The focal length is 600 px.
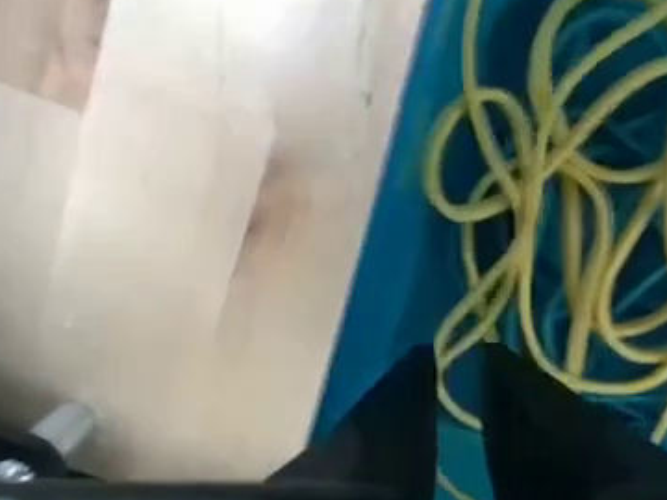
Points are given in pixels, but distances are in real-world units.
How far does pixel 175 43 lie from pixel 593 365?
0.394 ft

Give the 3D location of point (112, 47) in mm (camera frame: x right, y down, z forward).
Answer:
(-48, -45, 140)

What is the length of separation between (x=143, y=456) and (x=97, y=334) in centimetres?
3.7

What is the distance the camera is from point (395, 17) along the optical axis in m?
0.128

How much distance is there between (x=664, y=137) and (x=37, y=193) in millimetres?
145

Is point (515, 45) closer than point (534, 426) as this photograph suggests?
No

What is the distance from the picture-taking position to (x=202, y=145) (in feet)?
0.468

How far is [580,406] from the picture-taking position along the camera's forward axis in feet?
0.245

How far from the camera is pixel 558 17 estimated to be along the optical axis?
0.389 feet

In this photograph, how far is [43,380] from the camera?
0.167 metres

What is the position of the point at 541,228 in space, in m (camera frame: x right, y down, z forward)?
(0.048, -0.005, 0.132)

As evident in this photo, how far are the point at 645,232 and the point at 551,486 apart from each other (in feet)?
0.268

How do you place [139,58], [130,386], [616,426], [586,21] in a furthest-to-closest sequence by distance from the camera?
[130,386]
[139,58]
[586,21]
[616,426]

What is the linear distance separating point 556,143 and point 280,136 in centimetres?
6.1

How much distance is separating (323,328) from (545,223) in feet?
0.195

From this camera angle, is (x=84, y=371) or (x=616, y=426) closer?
(x=616, y=426)

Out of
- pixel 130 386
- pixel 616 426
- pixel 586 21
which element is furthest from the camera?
pixel 130 386

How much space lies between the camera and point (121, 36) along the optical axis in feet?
0.456

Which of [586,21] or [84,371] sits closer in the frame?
[586,21]

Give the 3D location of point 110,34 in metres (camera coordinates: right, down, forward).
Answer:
(-0.048, -0.047, 0.139)

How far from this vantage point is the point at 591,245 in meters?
0.129

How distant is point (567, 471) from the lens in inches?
2.44

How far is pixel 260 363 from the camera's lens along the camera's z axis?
0.156 meters
